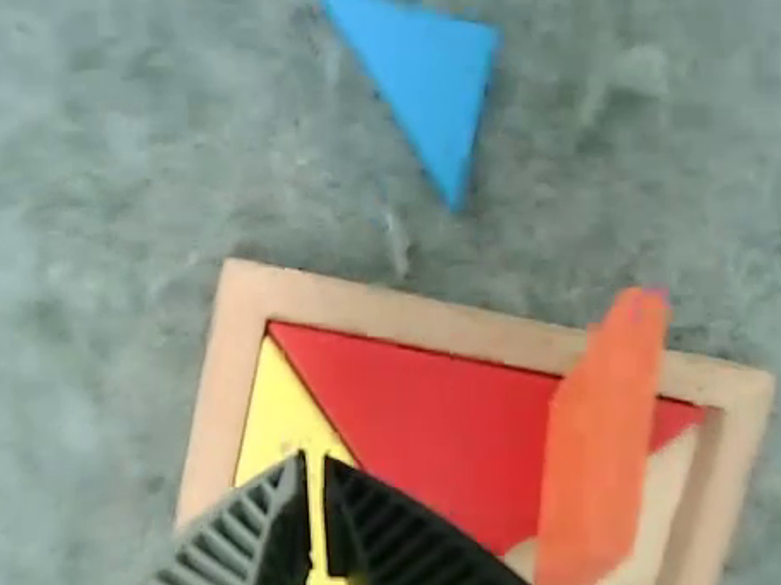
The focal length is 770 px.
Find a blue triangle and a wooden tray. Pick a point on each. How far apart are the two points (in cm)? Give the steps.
Blue triangle: at (428, 69), depth ≈ 15.0 cm
Wooden tray: at (361, 313), depth ≈ 15.4 cm
Gap in the image plane ≈ 4.8 cm
Depth gap = 15.4 − 15.0 = 0.4 cm
Total distance = √(gap in the image plane² + depth gap²) = √(4.8² + 0.4²) = 4.8 cm
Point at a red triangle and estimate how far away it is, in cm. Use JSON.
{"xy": [431, 421], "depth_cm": 16.1}
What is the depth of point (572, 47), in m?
0.163
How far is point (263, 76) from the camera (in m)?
0.154
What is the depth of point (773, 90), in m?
0.171
